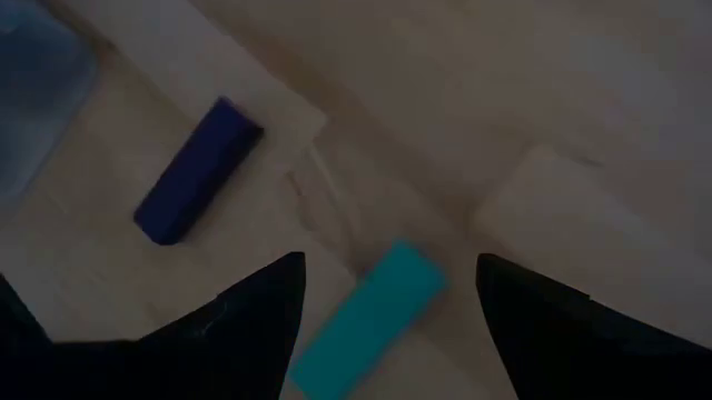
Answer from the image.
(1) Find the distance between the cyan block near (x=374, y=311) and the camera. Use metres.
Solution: That's 0.147 m.
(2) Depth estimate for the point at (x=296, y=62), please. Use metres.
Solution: I'd estimate 0.178 m.
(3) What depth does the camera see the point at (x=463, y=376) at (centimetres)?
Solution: Its depth is about 14.9 cm.
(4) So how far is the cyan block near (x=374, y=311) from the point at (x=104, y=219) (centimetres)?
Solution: Around 16.3 cm, point to point.
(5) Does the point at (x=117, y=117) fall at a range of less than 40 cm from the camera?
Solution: Yes.
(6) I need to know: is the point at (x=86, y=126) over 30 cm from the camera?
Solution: No.
